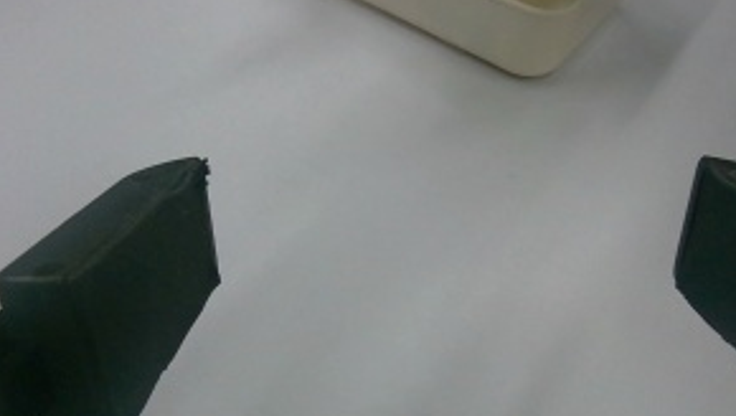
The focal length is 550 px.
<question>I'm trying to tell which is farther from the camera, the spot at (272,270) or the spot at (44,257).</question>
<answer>spot at (272,270)</answer>
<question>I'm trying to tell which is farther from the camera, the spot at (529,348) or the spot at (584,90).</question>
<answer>spot at (584,90)</answer>
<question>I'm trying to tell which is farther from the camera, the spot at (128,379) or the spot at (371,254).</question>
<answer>spot at (371,254)</answer>
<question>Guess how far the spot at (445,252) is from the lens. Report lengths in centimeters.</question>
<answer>24.3</answer>
